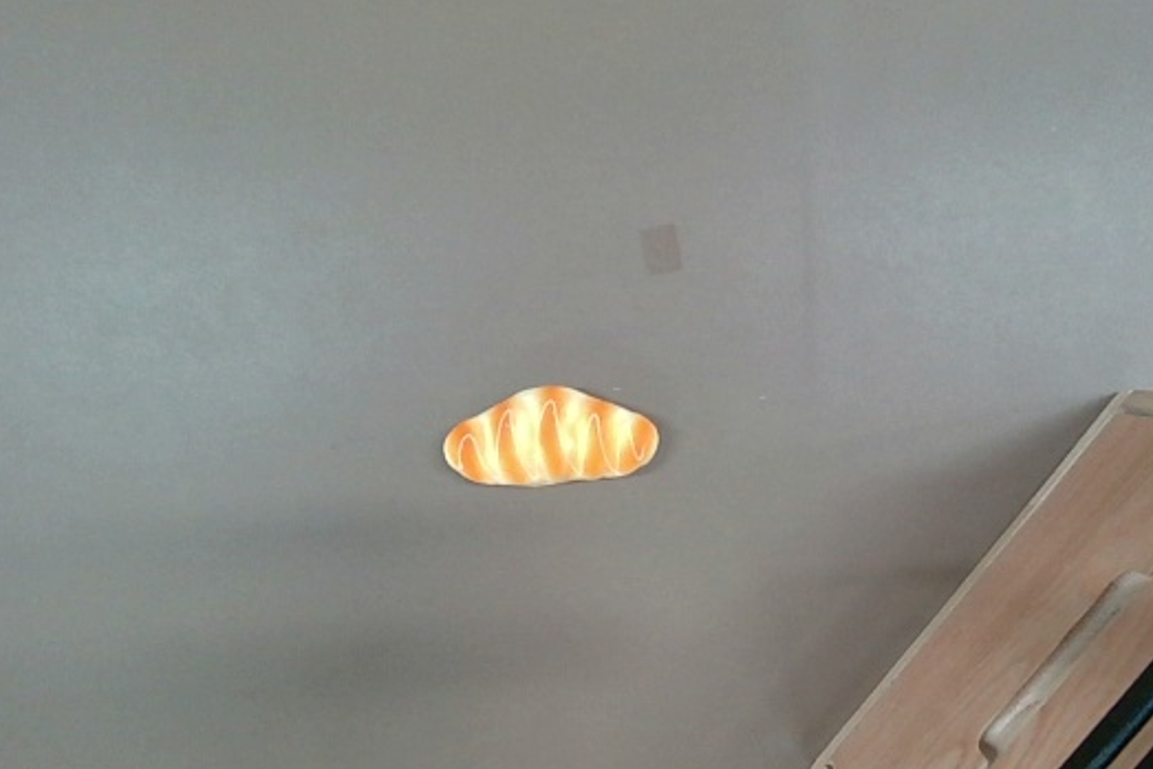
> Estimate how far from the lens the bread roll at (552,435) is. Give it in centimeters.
The bread roll at (552,435) sits 54.0 cm from the camera.
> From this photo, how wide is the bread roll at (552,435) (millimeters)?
The bread roll at (552,435) is roughly 62 mm across.
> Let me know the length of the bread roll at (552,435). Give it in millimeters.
Physically, the bread roll at (552,435) is about 136 mm in length.
